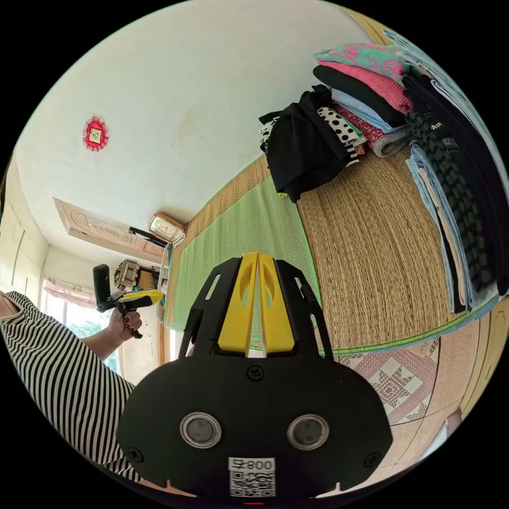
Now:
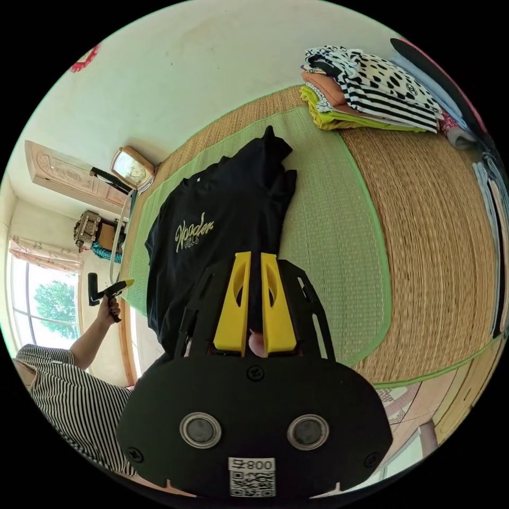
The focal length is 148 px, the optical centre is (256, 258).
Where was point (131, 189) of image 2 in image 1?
[167, 243]
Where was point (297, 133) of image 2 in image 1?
[269, 200]
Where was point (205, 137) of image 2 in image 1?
[217, 203]
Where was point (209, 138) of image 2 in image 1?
[220, 205]
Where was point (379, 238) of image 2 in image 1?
[310, 260]
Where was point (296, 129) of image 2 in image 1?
[268, 197]
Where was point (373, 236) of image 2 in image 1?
[307, 259]
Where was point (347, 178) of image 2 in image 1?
[294, 228]
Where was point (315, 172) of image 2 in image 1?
[278, 228]
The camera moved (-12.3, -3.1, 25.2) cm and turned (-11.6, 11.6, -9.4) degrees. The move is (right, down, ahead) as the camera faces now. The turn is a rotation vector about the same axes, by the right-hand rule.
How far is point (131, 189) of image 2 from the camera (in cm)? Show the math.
Same point in image 1: (167, 243)
Lens distortion: too large to triangulate
Estimated depth ≈ 92.5 cm
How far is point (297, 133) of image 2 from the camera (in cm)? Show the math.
Same point in image 1: (269, 200)
Lens distortion: too large to triangulate
Estimated depth ≈ 30.3 cm
